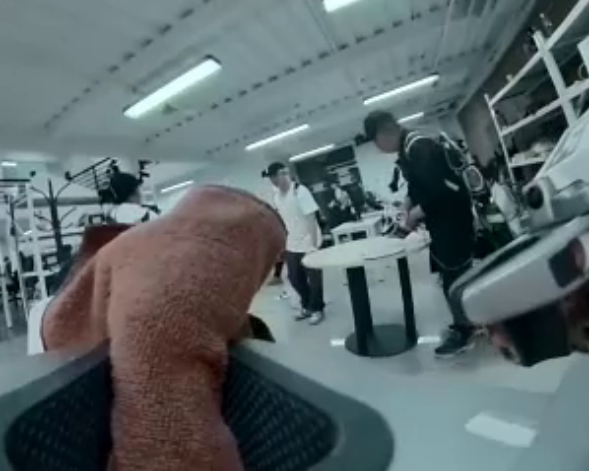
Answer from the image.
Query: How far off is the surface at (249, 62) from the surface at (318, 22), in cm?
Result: 88.6 cm
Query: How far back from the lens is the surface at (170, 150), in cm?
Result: 442.3 cm
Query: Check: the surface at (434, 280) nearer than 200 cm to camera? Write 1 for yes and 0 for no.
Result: 0
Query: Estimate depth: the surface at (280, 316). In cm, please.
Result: 346.0 cm
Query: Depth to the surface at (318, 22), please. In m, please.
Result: 2.731 m
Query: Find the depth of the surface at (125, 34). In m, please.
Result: 1.830 m
